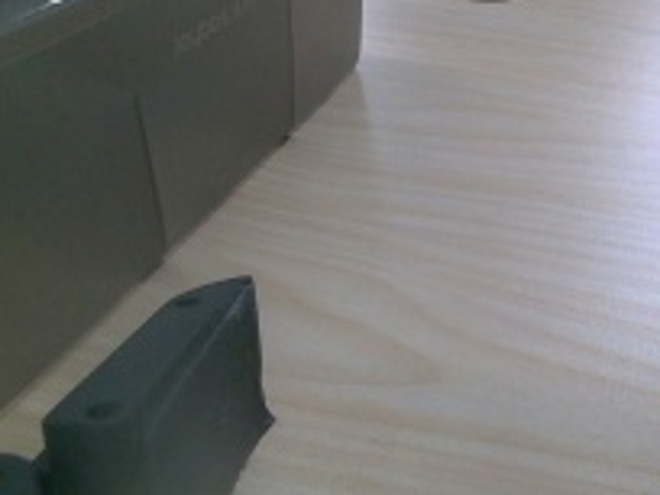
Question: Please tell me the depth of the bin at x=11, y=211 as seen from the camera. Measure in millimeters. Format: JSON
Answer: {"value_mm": 147}

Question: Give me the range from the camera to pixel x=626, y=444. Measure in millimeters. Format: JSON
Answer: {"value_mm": 143}

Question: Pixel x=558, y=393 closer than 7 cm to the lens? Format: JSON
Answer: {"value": false}

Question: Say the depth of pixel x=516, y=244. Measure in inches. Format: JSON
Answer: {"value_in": 7.9}

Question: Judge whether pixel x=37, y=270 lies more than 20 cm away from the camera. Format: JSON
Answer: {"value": false}

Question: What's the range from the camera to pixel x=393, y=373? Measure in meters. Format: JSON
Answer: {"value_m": 0.164}

